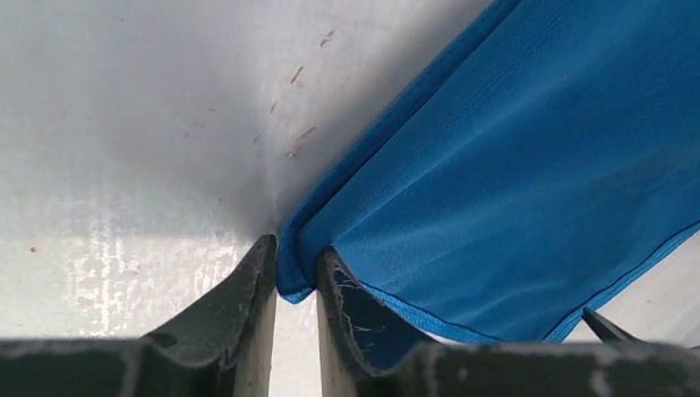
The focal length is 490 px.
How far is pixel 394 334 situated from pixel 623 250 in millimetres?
234

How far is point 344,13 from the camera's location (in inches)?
4.51

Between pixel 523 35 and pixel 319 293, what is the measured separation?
8.9cm

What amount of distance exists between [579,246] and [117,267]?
0.698ft

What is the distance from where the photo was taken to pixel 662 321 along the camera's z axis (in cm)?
41.6

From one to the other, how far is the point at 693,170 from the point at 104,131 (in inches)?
10.29

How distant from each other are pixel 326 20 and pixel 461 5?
0.038 metres

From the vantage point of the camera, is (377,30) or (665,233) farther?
(665,233)

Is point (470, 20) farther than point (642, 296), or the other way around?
point (642, 296)

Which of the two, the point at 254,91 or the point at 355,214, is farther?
the point at 355,214

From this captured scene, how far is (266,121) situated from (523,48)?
74 millimetres

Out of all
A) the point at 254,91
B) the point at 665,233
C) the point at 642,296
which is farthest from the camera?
the point at 642,296

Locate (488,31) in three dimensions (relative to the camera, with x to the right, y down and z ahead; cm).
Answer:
(3.7, -4.5, 13.5)

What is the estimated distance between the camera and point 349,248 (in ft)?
0.538

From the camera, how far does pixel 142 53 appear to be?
99mm

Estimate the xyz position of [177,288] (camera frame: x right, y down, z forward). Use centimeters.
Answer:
(-5.5, 2.8, 14.8)

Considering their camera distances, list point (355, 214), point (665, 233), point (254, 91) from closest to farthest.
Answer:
point (254, 91), point (355, 214), point (665, 233)

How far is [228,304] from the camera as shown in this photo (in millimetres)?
92

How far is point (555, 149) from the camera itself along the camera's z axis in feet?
0.592

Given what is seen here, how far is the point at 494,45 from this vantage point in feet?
0.447

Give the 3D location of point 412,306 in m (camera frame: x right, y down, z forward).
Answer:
(0.026, 0.046, 0.212)

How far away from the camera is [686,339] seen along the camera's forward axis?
501 mm

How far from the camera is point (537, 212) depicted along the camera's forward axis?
0.208m
